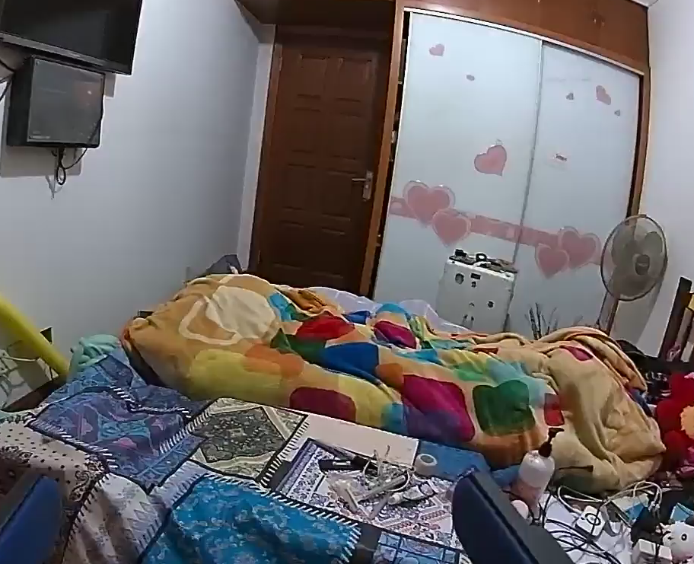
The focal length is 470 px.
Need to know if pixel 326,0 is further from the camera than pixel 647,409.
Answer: yep
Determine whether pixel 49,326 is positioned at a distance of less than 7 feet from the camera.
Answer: yep
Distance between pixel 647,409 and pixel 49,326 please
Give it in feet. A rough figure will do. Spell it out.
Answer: seven feet
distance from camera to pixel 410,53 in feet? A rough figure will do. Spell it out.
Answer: eight feet
